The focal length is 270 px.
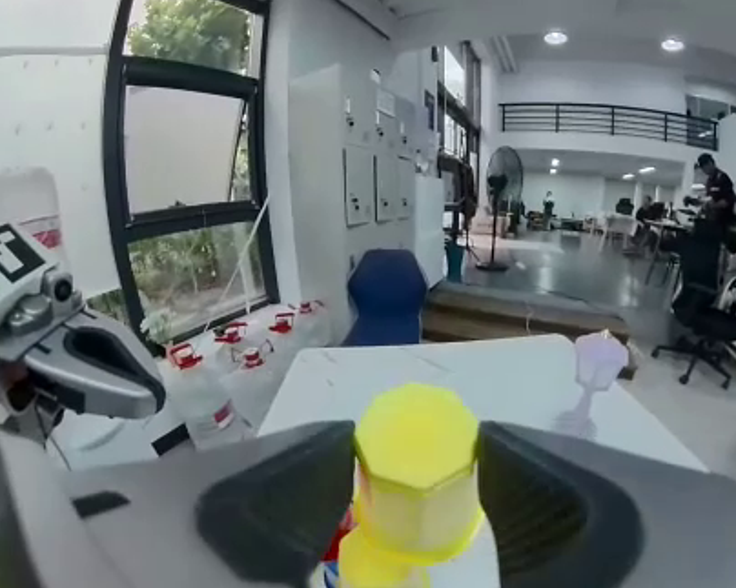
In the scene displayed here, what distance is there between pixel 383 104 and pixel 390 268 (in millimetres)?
1097

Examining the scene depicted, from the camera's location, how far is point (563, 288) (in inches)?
96.49

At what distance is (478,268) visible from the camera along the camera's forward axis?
324.9cm

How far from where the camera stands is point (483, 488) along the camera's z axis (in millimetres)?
95

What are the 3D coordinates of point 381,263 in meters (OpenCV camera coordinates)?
(0.074, -0.172, 1.524)

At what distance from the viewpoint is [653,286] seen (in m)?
2.253

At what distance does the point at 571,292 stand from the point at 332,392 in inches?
110.94

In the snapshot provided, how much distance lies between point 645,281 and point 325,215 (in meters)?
3.835

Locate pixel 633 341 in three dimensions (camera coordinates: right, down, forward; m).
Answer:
(2.111, 0.405, 1.597)

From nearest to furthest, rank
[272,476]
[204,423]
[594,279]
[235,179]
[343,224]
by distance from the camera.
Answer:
[272,476] < [204,423] < [343,224] < [235,179] < [594,279]

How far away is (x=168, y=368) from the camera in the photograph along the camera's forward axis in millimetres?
1219

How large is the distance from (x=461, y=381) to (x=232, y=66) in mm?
2263

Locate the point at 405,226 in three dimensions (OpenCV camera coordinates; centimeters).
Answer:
(27.7, -51.4, 204.3)

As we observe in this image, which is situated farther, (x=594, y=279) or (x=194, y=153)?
(x=594, y=279)

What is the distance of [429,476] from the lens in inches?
3.82

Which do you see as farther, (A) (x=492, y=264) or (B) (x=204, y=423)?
(A) (x=492, y=264)

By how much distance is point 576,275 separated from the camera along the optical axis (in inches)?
110.23

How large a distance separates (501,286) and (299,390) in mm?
2595

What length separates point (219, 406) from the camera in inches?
46.59

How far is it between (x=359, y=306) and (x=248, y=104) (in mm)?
1575

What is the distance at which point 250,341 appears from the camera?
1309mm

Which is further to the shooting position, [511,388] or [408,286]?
[408,286]

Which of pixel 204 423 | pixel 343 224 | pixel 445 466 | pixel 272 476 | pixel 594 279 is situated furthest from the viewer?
pixel 594 279
